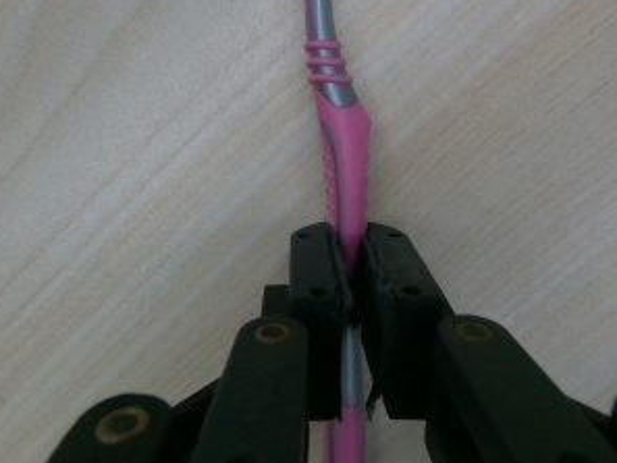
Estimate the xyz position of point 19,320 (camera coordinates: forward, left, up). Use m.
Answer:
(0.116, 0.075, -0.023)

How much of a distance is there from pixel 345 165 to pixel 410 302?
0.097 ft

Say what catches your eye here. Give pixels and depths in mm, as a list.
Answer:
- toothbrush (343, 167): 87 mm

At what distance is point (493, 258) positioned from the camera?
111mm

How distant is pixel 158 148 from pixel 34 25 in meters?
0.040

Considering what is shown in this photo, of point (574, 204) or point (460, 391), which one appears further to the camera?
point (574, 204)

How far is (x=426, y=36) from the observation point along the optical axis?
102 mm

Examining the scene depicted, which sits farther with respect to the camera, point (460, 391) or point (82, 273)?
point (82, 273)

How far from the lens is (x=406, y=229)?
0.110 m

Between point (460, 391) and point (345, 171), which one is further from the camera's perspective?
point (345, 171)

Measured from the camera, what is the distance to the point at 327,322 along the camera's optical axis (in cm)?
7.6

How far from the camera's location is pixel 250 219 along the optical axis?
0.110m

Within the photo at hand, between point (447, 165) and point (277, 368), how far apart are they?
0.068 meters

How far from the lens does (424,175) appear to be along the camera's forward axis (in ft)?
0.353

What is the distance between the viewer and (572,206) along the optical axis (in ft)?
0.355

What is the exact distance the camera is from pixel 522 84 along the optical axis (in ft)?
0.339

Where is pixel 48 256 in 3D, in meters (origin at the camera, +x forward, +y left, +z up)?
(0.113, 0.065, -0.006)

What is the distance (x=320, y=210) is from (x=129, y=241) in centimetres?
4.8
